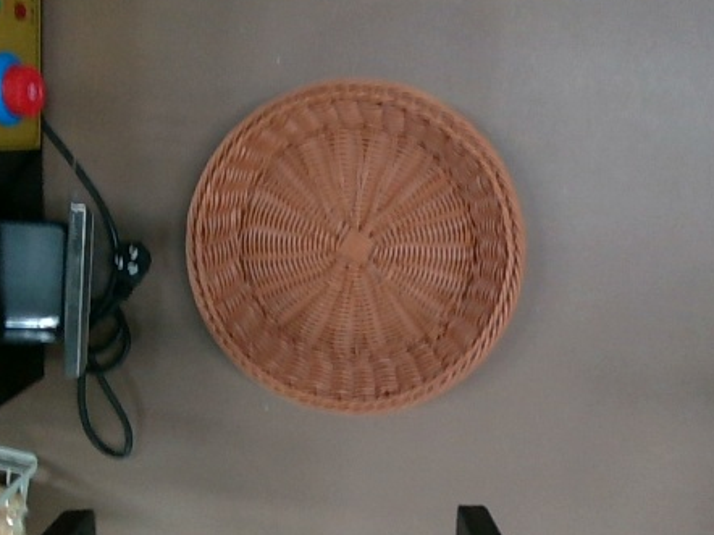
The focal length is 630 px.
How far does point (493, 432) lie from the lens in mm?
619

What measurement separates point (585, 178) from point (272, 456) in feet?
1.339

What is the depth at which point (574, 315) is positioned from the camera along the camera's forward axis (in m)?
0.591

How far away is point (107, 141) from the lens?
586 millimetres

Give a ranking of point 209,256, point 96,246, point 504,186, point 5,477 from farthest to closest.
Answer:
point 5,477 → point 96,246 → point 209,256 → point 504,186

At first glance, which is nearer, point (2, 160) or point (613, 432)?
point (2, 160)

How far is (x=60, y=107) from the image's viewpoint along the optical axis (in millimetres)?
583

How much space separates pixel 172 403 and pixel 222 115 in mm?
289

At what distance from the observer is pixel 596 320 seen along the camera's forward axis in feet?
1.938

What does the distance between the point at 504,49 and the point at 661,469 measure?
0.435 meters

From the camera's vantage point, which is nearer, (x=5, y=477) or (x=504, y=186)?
(x=504, y=186)

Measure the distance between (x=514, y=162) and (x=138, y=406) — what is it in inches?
17.35

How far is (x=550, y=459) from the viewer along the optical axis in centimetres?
62.1

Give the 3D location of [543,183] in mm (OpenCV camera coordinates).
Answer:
(170, -77, 568)

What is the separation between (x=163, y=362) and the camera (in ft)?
2.054

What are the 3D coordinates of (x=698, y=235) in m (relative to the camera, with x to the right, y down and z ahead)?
(0.314, -0.030, 0.569)

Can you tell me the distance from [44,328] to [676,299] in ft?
1.889

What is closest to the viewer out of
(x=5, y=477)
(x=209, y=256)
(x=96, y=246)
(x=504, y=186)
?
(x=504, y=186)

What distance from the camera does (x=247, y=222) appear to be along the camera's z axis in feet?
1.910

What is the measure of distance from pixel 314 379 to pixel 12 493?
324mm

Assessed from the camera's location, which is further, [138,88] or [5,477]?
[5,477]

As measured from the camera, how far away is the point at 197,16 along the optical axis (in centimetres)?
55.9

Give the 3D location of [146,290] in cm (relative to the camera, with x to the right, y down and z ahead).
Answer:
(-20.5, 2.2, 61.2)
